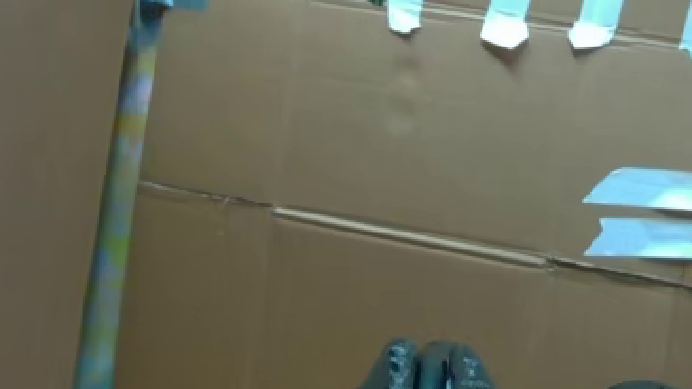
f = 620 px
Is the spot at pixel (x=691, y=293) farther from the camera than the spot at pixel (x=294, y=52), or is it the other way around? The spot at pixel (x=294, y=52).
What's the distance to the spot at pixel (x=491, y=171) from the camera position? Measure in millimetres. 792 mm.
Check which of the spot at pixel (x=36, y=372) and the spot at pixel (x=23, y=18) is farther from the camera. The spot at pixel (x=36, y=372).
